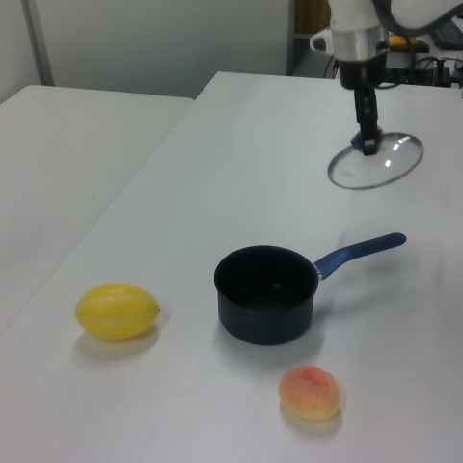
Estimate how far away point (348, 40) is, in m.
0.92
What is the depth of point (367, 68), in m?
0.94
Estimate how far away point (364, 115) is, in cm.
96.1
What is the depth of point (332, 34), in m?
0.94
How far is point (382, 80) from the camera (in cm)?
96.6
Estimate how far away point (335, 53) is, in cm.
95.7
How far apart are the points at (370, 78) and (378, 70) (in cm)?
1.7
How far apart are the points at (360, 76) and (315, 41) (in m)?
0.10
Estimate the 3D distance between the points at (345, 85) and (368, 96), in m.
0.04
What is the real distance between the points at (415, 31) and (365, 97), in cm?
17.8
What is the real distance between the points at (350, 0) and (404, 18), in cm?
11.6
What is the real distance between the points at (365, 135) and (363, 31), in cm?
17.4
